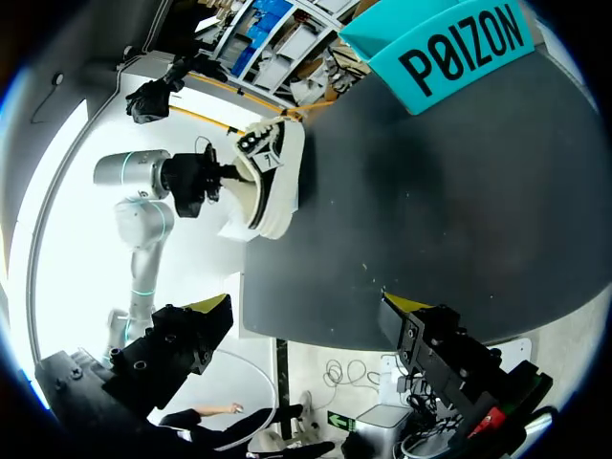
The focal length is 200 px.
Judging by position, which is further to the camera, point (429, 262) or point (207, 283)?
point (207, 283)

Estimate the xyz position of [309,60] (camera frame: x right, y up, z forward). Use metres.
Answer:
(0.027, 2.142, 1.949)

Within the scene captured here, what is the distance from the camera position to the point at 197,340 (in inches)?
2.61

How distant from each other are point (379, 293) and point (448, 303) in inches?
4.82

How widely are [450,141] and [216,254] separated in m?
1.606

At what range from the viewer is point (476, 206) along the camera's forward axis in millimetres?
208

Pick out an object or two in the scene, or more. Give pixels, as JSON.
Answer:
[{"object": "shoe", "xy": [273, 176]}, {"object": "shoebox", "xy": [449, 43]}]

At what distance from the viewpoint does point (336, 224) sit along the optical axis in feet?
1.438

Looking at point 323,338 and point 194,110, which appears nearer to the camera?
point 323,338

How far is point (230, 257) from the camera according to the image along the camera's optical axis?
1551mm

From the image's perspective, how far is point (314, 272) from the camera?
0.456 meters

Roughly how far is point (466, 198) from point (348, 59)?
1721 millimetres

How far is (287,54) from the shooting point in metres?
1.525

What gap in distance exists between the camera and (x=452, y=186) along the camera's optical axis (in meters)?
0.244

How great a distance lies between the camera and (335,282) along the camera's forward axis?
39.8 centimetres

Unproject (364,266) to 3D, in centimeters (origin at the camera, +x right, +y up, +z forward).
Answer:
(10.4, -7.1, 35.0)

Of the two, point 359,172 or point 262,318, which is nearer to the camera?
point 359,172

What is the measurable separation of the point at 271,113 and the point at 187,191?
2362 millimetres
